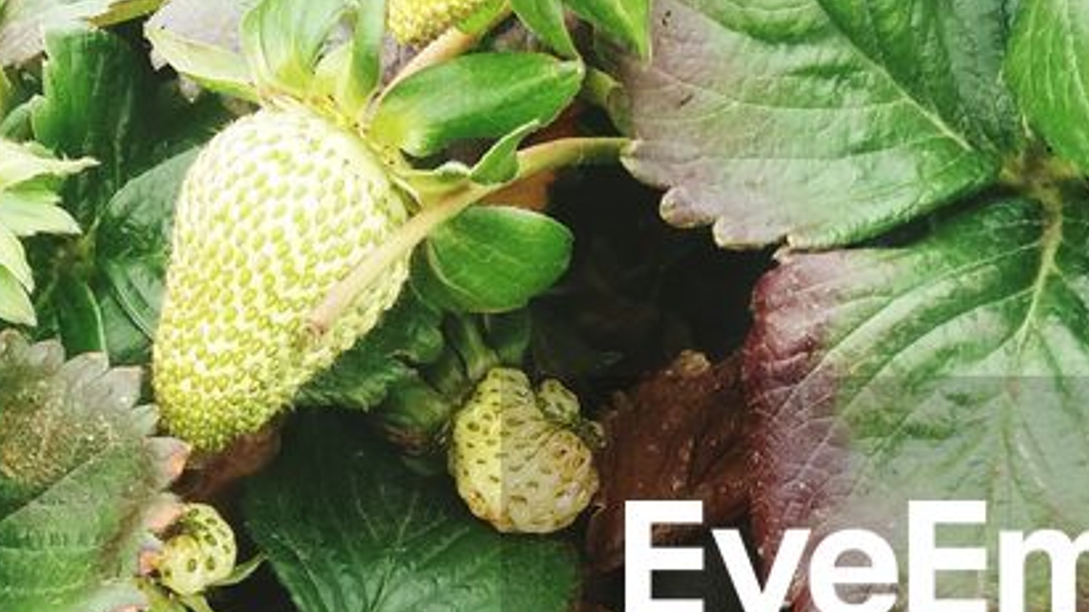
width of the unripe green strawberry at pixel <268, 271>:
2.0 centimetres.
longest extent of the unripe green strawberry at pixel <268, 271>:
3.2 centimetres.
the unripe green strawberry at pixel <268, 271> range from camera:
30.6 centimetres.
